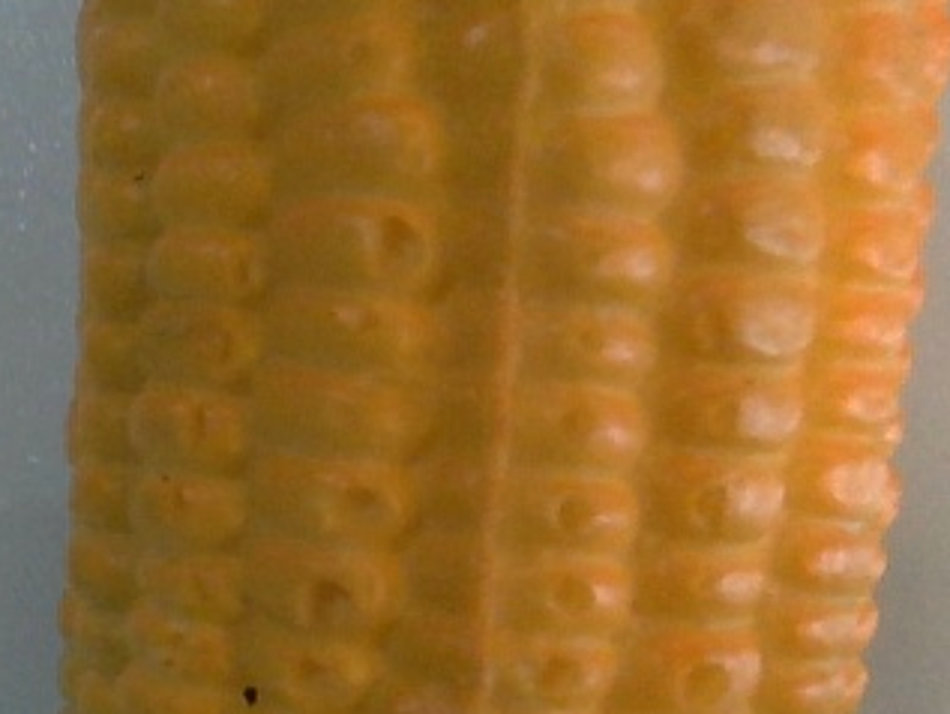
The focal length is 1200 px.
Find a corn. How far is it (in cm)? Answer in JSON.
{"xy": [513, 100], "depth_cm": 5.6}
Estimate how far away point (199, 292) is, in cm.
6.1
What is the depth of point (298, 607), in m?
0.06
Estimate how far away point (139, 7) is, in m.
0.06
